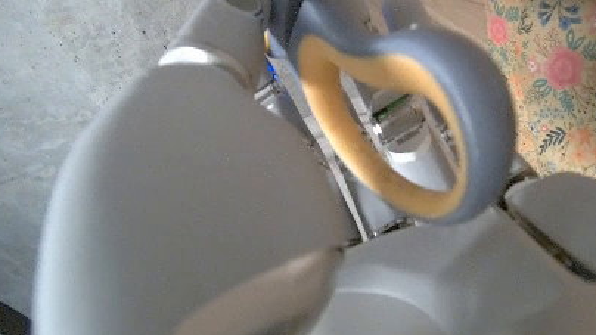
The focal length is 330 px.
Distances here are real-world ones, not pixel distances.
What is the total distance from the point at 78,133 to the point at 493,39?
3.761 feet

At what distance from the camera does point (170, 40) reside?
0.94 m

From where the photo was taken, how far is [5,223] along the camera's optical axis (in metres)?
1.23

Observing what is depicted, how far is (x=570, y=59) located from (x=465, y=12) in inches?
8.87

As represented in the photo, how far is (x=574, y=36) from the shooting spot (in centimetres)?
15.1

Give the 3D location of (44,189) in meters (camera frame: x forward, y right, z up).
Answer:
(1.173, -0.770, -0.057)

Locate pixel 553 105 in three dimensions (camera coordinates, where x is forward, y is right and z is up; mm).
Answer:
(176, 157, 34)

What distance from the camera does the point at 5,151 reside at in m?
1.09

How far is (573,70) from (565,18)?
26mm

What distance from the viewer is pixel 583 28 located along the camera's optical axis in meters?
0.15

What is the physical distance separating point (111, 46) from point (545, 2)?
1.02 meters

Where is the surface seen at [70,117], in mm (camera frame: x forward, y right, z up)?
(1045, -633, 136)

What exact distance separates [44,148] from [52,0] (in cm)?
41.0

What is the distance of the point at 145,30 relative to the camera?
3.022ft

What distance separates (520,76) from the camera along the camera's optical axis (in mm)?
202

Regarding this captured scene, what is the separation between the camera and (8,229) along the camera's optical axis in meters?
1.25

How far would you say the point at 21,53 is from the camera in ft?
3.08
